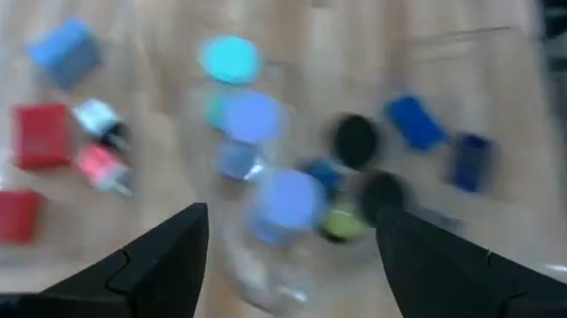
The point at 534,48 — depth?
50.9 centimetres

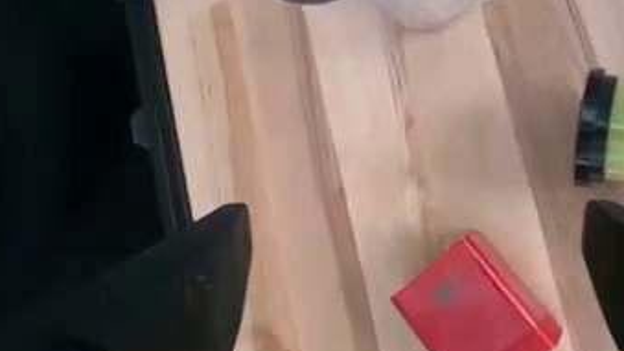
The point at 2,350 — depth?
6.2 centimetres

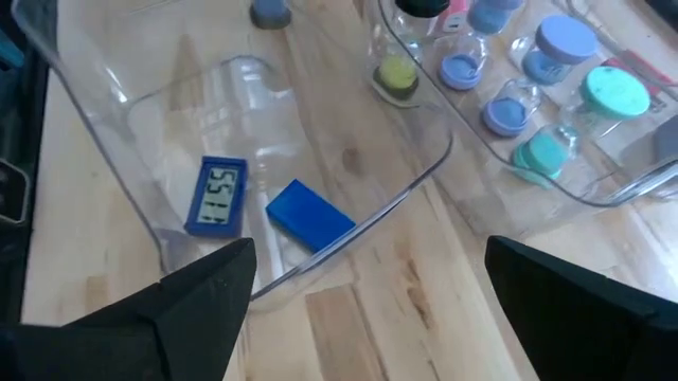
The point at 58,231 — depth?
25.0 centimetres

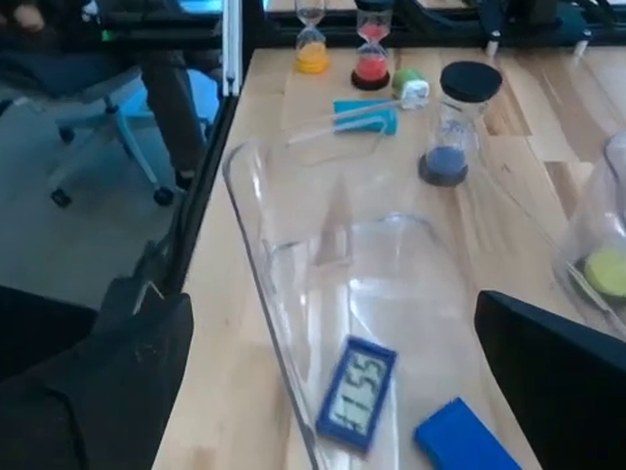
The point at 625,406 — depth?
6.5 centimetres

